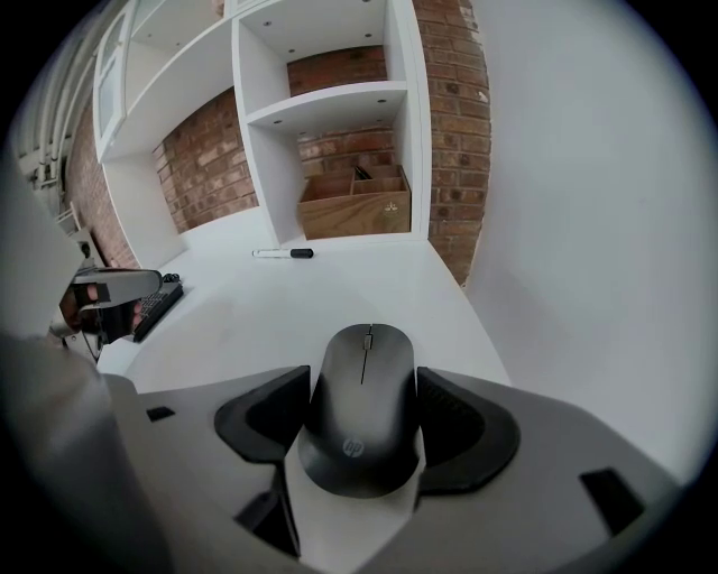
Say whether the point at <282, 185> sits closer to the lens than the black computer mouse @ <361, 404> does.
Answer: No
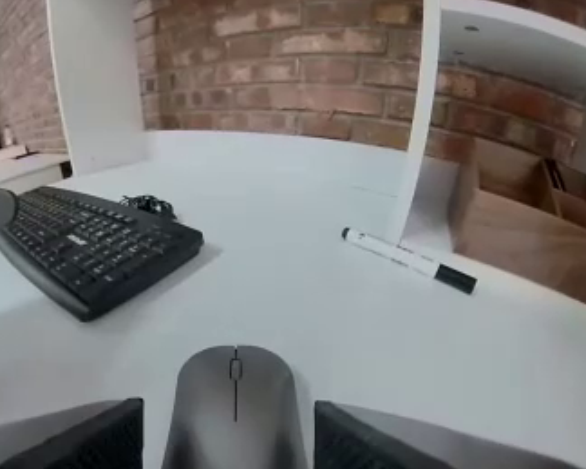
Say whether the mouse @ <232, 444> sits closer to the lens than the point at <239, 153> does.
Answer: Yes
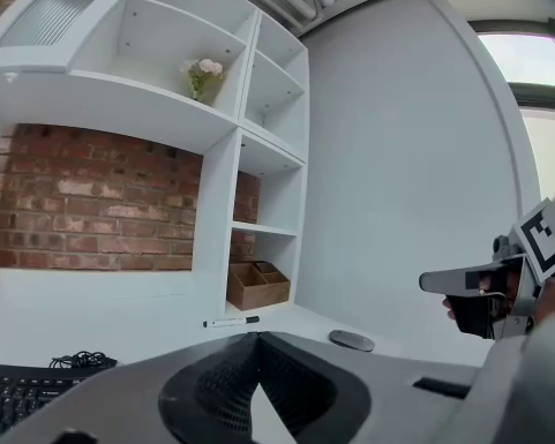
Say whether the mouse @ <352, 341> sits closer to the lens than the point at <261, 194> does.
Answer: Yes
